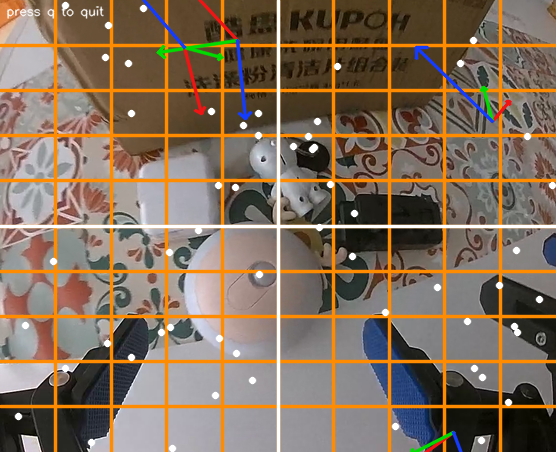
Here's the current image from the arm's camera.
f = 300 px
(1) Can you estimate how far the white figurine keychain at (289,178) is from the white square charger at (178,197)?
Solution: ~2.4 inches.
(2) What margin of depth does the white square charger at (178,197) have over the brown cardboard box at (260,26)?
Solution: ~1.6 inches.
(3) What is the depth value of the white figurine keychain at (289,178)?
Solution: ~6.6 inches.
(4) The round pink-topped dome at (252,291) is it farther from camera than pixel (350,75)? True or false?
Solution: False.
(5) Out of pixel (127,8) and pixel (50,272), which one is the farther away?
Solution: Pixel (50,272).
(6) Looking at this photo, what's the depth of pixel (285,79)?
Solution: ~6.1 inches.
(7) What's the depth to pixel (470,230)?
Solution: ~7.4 inches.
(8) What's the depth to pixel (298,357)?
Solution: ~6.3 inches.
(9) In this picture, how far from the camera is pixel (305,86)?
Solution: ~6.4 inches.
